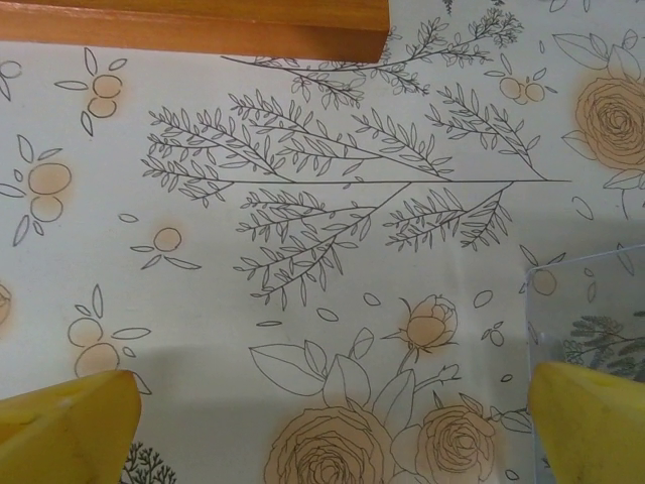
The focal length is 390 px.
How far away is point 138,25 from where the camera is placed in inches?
5.06

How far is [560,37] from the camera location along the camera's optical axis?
0.164 m

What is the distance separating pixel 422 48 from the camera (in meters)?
0.154

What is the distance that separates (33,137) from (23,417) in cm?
9.7

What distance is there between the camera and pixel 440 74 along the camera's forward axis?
153 mm

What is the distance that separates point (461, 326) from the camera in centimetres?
13.4

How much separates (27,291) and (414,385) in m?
0.125

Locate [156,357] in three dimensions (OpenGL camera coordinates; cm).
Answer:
(-5.2, -3.5, -12.0)

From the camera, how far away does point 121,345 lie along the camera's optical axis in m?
0.119

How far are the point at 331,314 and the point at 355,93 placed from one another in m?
0.081

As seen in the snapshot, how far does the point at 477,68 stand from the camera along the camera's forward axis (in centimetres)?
15.5

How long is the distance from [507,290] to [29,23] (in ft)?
0.602

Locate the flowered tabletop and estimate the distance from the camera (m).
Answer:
(302, 182), 0.137 m

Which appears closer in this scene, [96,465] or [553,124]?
[96,465]

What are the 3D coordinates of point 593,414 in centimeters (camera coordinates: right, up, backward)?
(5.0, -3.2, -7.2)

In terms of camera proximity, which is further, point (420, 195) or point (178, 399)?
point (420, 195)

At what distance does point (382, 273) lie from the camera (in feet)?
0.439

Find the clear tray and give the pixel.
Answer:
(595, 303)

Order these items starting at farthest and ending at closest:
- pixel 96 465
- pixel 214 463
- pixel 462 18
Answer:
1. pixel 462 18
2. pixel 214 463
3. pixel 96 465
